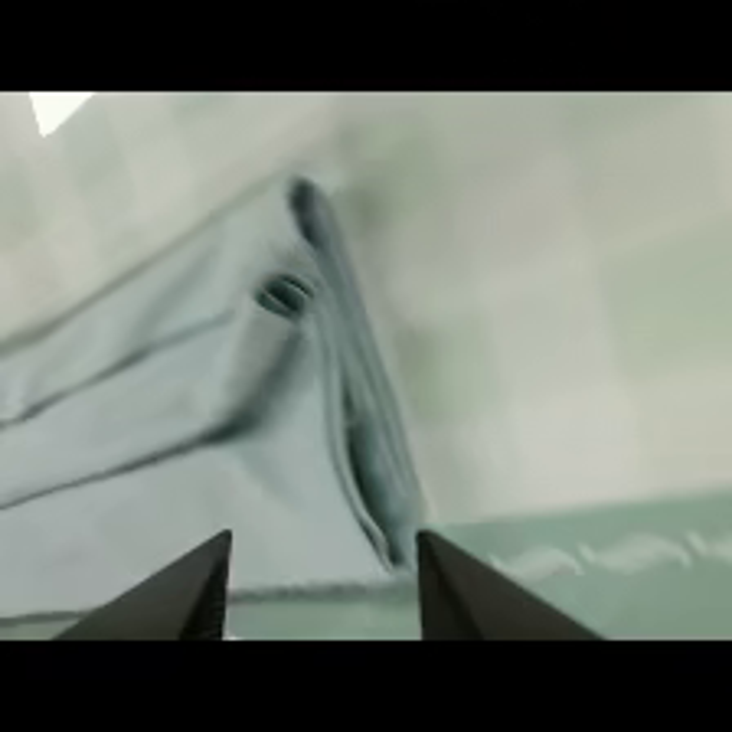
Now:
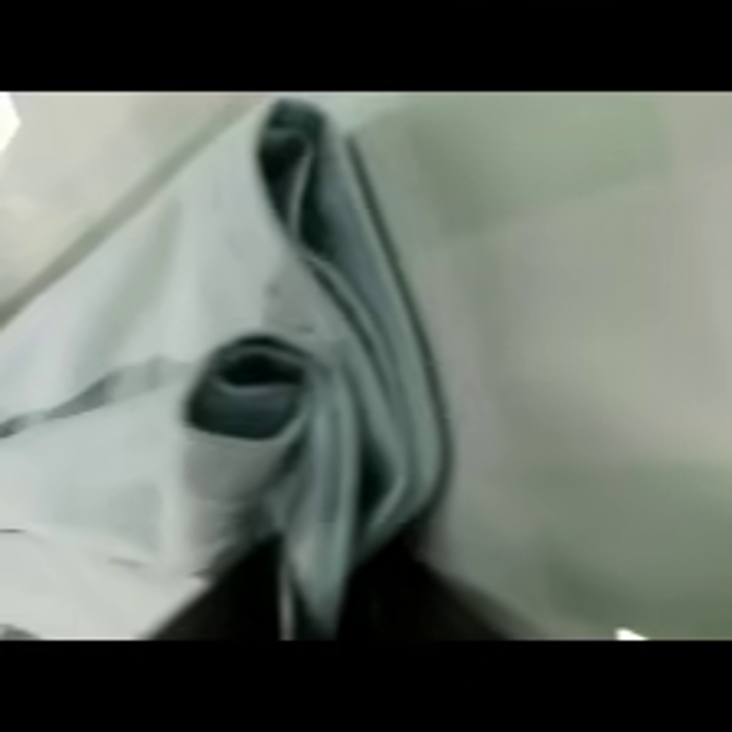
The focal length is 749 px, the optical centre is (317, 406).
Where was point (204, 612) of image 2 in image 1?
on the gripper
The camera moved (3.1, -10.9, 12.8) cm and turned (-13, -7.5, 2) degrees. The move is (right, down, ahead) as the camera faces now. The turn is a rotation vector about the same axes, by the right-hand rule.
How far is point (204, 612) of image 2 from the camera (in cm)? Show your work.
Match in image 1: it moves with the camera, so can't triangulate
Depth ≈ 14.0 cm
